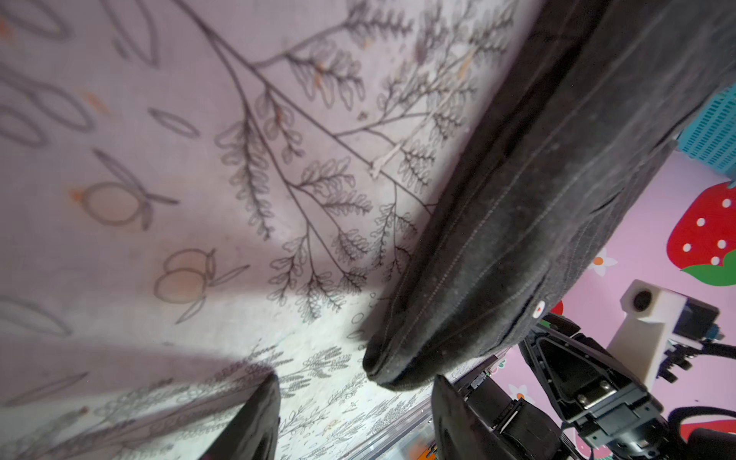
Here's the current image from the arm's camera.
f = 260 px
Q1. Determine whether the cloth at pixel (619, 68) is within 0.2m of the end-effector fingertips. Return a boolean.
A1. true

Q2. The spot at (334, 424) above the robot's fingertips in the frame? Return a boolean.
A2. false

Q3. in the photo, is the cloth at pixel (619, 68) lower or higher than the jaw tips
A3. higher

